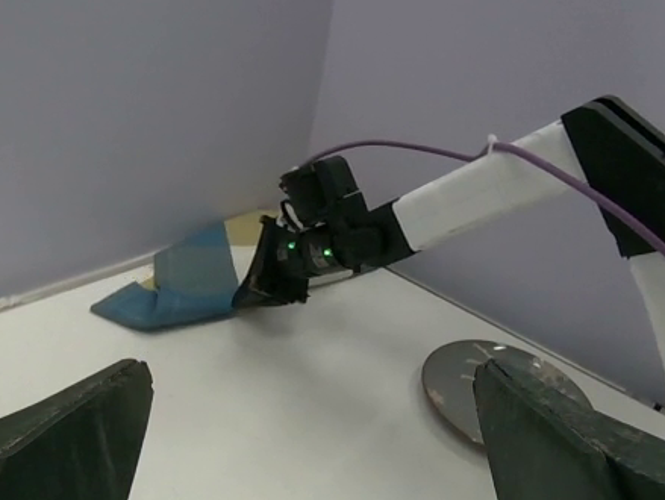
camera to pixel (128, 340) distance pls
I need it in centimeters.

About 70 cm from the camera.

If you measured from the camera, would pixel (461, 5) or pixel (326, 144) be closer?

Pixel (461, 5), it seems.

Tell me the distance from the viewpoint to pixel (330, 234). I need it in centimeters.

About 64 cm.

